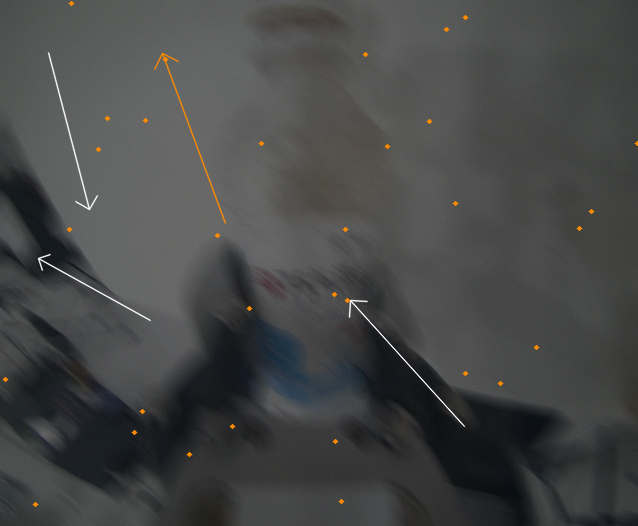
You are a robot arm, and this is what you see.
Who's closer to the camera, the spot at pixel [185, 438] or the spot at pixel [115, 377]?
spot at pixel [185, 438]
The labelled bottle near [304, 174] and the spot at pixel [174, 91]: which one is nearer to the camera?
labelled bottle near [304, 174]
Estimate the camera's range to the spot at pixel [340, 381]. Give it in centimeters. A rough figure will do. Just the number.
11
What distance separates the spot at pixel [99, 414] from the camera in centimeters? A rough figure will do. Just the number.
347
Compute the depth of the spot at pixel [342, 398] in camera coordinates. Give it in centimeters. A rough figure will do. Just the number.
11
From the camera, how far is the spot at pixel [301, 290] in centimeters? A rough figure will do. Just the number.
8
